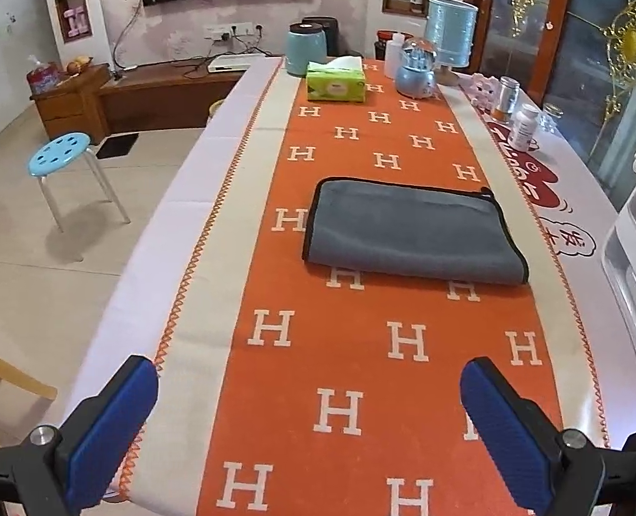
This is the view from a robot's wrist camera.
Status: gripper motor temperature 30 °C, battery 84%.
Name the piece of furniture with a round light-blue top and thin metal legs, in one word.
Stool
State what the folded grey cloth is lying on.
The folded grey cloth is lying on an orange and cream table runner.
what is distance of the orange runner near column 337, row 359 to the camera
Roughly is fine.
15 inches
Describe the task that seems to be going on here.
The gripper seems to be folding or handling a grey cloth on a table.
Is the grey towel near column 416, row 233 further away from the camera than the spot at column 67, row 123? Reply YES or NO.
NO
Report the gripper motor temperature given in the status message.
30 °C
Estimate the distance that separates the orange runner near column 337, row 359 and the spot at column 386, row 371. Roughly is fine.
2 inches
